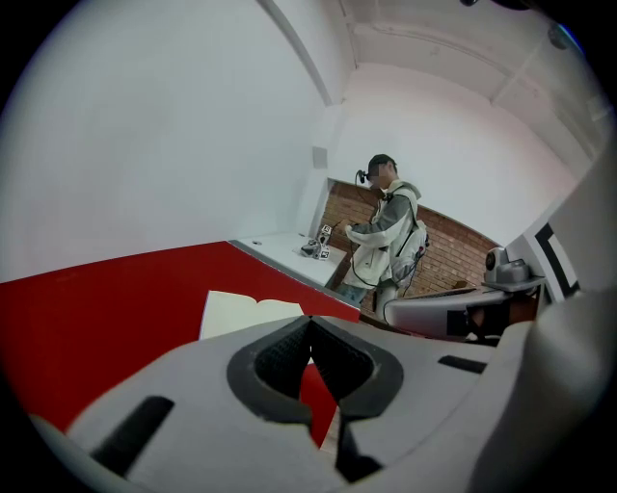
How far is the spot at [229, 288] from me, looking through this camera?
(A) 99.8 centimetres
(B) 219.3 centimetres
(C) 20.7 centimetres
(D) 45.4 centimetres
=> D
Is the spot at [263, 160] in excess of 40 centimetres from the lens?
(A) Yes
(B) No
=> A
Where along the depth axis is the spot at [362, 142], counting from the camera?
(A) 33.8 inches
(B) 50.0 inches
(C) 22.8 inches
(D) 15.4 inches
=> B
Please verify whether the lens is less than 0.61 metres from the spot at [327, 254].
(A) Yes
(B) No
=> B
